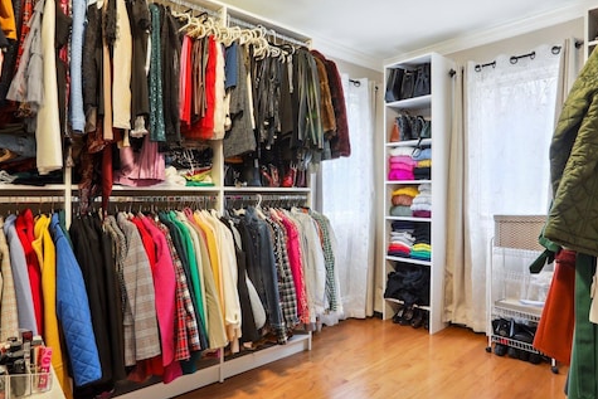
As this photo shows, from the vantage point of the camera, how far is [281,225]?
258 cm

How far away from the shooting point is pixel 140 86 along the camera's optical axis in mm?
1901

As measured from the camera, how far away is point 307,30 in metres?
3.34

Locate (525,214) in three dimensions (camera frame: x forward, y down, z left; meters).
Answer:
(2.94, 0.11, -1.62)

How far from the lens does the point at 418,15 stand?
2980 mm

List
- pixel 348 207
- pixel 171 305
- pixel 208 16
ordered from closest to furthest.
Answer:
pixel 171 305, pixel 208 16, pixel 348 207

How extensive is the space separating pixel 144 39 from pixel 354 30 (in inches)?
74.3

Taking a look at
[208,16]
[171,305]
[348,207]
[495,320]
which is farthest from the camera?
[348,207]

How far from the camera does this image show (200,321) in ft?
6.80

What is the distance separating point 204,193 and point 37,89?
1.07m

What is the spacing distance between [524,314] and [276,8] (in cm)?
273

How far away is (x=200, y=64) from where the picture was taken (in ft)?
7.13

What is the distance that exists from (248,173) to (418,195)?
58.4 inches

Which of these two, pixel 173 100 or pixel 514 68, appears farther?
pixel 514 68

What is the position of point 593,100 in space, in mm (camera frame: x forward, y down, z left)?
(1038, -255, -756)

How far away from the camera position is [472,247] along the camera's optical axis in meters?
3.28

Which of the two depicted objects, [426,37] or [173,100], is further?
[426,37]

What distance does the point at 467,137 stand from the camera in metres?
3.29

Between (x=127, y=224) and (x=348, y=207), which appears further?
(x=348, y=207)

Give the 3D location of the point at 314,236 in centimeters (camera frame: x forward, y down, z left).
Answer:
(268, 23, -10)

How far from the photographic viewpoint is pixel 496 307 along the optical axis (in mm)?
2908

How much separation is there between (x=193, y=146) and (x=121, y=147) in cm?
54

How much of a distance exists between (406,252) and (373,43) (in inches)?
71.8
